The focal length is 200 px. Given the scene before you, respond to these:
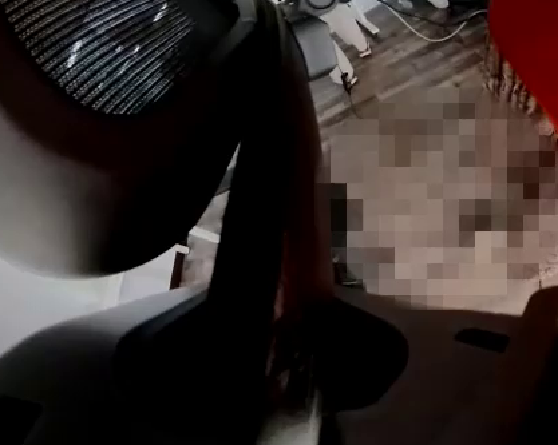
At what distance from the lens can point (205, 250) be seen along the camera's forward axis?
5.175ft

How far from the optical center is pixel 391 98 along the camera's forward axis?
3.428 ft

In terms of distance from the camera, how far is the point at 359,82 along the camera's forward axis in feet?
4.052

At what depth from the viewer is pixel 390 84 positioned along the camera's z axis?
1.074 metres

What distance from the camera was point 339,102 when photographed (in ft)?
4.295

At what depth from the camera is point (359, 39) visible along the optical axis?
45.95 inches

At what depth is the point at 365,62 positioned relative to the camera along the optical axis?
1238 millimetres
